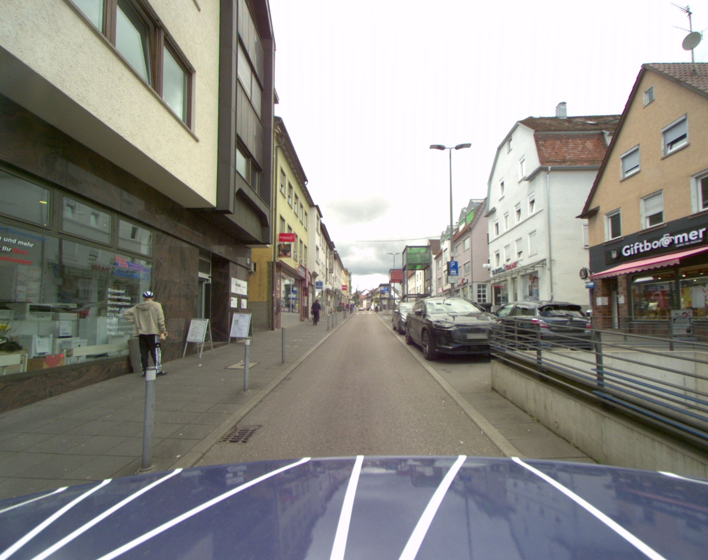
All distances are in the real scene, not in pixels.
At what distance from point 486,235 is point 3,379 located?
37030 millimetres

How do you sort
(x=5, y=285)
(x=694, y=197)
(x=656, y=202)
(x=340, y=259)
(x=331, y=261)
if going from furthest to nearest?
(x=340, y=259)
(x=331, y=261)
(x=656, y=202)
(x=694, y=197)
(x=5, y=285)

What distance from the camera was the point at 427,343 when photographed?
24.1 ft

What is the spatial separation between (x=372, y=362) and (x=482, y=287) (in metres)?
29.8

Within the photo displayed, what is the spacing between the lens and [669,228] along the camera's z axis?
12113mm

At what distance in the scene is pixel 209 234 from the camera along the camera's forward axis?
9.19 meters

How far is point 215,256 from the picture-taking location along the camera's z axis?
9651 mm

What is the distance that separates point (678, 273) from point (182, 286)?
1756 cm

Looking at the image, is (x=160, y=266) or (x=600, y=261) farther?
(x=600, y=261)

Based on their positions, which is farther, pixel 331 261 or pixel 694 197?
pixel 331 261

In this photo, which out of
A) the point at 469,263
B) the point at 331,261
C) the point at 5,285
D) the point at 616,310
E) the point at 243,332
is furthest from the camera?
the point at 331,261

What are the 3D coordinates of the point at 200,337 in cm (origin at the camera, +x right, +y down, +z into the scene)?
(-403, 153, 795)

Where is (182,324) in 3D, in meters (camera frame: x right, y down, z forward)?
(-4.47, 1.17, 7.92)

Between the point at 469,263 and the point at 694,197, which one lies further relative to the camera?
the point at 469,263

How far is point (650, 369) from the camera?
14.2 ft

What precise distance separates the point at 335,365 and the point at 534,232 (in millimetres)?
20281

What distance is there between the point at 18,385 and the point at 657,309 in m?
19.6

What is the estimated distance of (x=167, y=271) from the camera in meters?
7.43

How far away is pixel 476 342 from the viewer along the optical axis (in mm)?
6713

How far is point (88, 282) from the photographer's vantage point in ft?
27.9

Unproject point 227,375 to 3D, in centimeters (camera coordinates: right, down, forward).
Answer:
(-284, 216, 670)

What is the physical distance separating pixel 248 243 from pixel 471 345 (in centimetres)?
850

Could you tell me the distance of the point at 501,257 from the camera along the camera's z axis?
27303 mm
